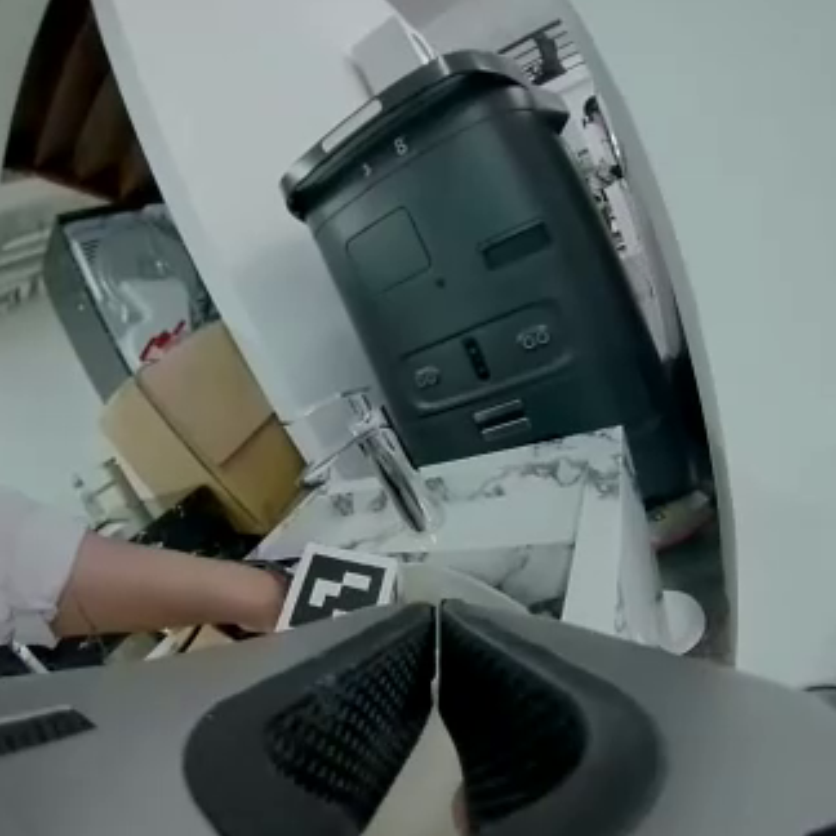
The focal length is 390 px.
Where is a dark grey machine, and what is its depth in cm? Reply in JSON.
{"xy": [465, 246], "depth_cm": 65.6}
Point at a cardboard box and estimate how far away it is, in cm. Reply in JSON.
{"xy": [189, 421], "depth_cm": 76.4}
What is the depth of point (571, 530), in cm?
32.2
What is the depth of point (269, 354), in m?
0.85
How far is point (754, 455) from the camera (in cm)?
30.7
